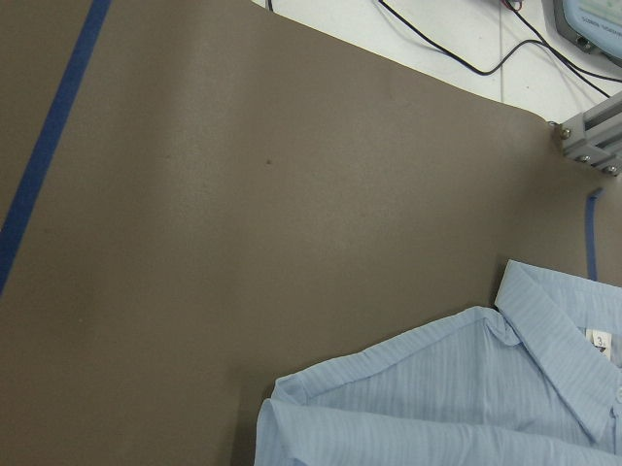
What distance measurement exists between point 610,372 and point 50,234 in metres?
0.39

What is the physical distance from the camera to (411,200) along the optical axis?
1.043 ft

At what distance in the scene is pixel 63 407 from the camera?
21.0cm

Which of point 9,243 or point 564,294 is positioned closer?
point 9,243

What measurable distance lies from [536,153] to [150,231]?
313mm

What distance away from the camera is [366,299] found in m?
0.28

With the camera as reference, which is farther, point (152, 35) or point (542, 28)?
point (542, 28)

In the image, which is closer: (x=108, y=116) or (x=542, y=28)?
(x=108, y=116)

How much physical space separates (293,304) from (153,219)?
9.3cm

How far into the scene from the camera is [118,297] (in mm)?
232

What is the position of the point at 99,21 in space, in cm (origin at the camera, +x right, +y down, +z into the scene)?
(-12.8, -12.9, 27.2)

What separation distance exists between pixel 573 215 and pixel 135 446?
360 mm

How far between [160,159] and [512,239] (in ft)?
0.84

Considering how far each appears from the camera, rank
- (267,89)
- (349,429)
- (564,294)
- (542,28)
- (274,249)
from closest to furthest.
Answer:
(349,429) < (274,249) < (267,89) < (564,294) < (542,28)

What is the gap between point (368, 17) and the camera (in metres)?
0.51

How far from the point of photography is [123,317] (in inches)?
9.07

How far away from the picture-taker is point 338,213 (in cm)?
29.4

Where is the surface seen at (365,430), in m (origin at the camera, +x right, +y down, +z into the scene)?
(0.030, 0.109, 0.252)

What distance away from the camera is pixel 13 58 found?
0.811ft

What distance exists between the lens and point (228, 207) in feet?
0.88

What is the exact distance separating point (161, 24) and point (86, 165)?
108mm

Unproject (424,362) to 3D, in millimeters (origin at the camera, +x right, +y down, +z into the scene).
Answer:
(71, 80, 284)

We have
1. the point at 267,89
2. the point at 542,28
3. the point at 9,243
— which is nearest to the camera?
the point at 9,243
